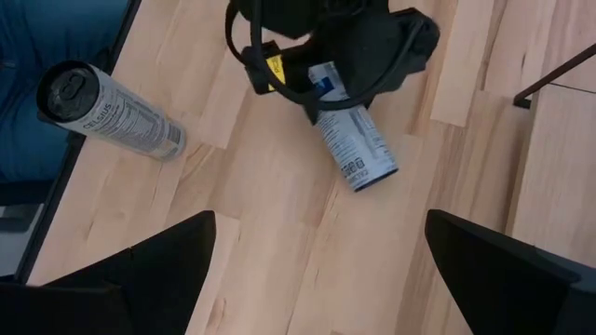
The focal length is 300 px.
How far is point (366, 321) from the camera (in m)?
0.34
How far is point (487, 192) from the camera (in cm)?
34.5
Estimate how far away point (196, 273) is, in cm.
8.9
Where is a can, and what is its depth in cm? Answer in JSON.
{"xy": [91, 106], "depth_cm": 24.2}
